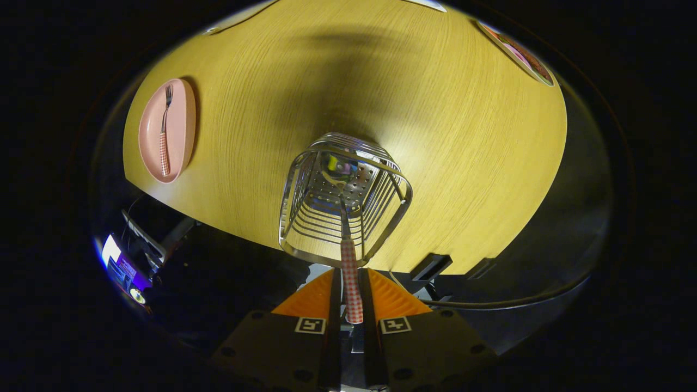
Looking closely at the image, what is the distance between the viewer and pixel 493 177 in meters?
0.192

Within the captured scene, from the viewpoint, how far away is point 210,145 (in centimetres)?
17.1

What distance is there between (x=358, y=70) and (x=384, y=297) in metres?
0.218

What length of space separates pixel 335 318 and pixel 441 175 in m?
0.199

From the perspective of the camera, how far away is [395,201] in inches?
8.51

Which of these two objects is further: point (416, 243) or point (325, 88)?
point (416, 243)

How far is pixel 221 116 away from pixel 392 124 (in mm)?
205

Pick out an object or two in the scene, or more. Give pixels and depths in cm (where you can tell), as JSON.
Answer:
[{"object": "pink plate", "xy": [182, 117]}, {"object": "wooden table", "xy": [463, 142], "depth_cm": 16.8}, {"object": "wire cutlery holder", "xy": [367, 178]}, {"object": "fork", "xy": [163, 133]}, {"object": "utensil", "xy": [351, 282], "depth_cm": 11.1}]

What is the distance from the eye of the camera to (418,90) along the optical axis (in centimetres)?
13.7

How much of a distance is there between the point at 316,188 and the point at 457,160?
17.1 centimetres

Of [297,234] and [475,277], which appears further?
[475,277]

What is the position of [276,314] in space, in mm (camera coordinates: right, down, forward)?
(-37, 62, 64)

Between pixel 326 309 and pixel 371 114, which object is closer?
pixel 326 309

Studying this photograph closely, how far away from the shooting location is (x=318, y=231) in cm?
25.4

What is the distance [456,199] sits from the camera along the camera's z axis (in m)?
0.214

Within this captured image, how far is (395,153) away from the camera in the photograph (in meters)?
0.182

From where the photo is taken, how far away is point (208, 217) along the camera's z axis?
0.817ft

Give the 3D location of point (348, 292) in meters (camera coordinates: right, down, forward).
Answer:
(-0.003, 0.070, 0.108)
